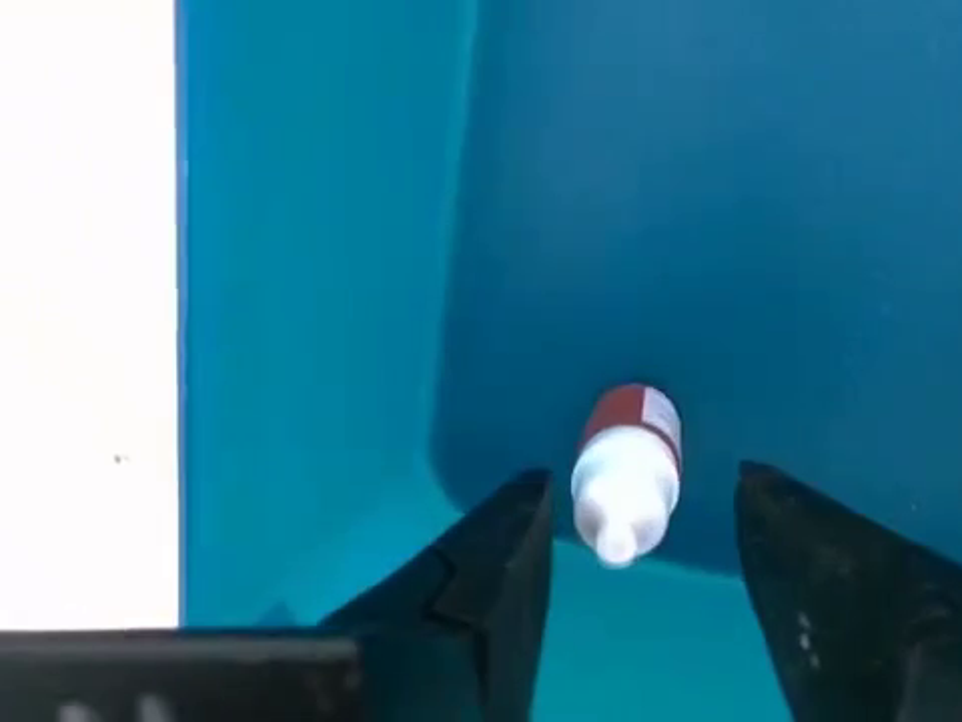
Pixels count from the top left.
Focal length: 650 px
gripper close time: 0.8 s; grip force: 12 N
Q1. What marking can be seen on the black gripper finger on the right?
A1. It has a few small, pale specks on its dark surface.

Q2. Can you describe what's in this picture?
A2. Two black gripper fingers sit on either side of a small bottle with a white top and a red and white label, lying in a blue container next to a white surface.

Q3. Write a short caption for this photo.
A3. A robot gripper reaches toward a small bottle in a blue bin.

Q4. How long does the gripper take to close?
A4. 0.8 s

